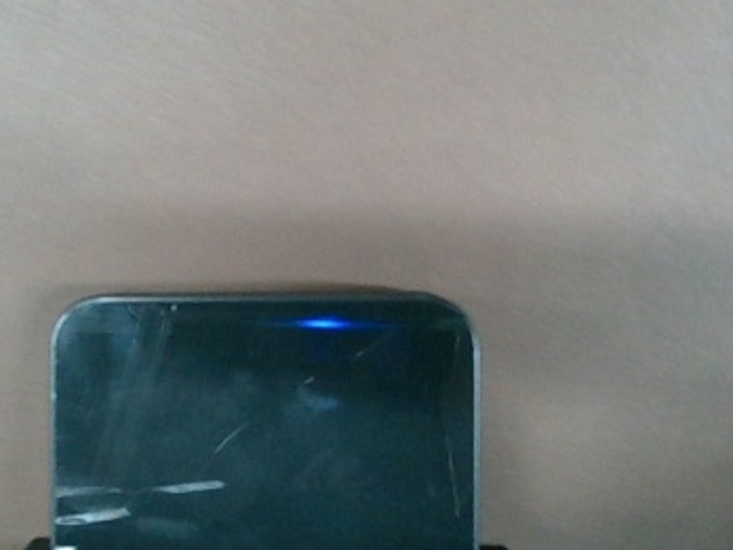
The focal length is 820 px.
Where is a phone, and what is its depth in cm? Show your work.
Position in the image: (266, 454)
Edge pixels: (53, 534), (477, 534)
Apparent size = 477 - 53 = 424 px
True size ≈ 7.4 cm
Distance from the camera = focal length × true size / apparent size = 820 × 7.4 / 424 = 14.3 cm
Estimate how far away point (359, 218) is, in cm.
15.4
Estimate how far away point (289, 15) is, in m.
0.148
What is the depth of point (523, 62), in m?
0.151
